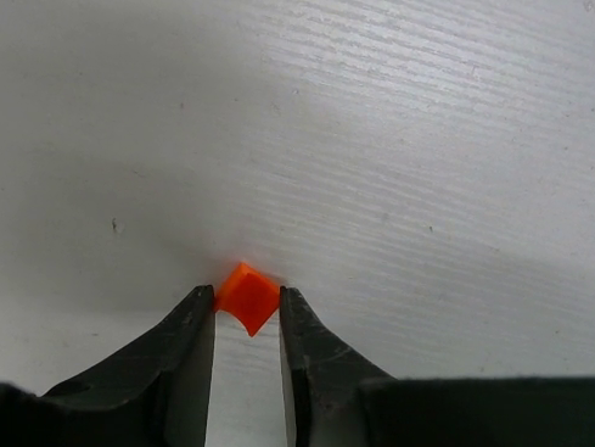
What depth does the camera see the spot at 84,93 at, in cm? Roughly 12.6 centimetres.
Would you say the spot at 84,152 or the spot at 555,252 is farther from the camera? The spot at 555,252.
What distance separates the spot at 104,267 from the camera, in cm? Roughly 14.1 centimetres.
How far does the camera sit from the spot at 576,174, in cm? Roughly 15.4 centimetres.
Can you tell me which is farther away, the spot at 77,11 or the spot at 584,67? The spot at 584,67.
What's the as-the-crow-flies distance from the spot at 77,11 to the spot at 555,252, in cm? Roughly 16.0 centimetres.
